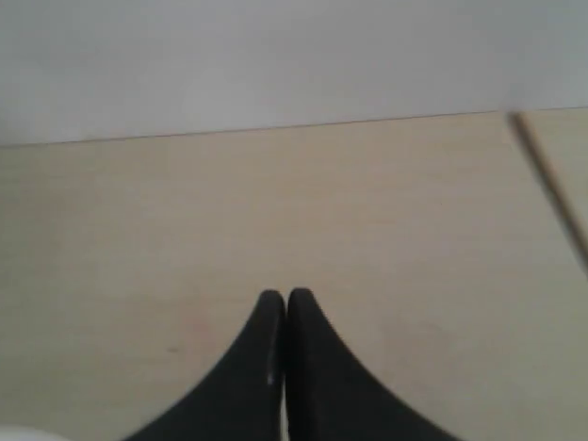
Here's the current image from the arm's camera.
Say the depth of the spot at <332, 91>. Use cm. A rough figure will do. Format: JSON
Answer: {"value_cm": 60}
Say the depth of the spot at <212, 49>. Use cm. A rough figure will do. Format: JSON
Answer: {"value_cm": 52}
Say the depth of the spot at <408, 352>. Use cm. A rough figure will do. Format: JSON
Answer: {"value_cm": 51}
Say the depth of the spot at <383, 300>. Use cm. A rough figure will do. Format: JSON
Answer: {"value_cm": 54}
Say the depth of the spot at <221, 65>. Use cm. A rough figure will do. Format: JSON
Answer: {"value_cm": 54}
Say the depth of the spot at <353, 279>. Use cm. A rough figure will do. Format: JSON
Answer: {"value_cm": 55}
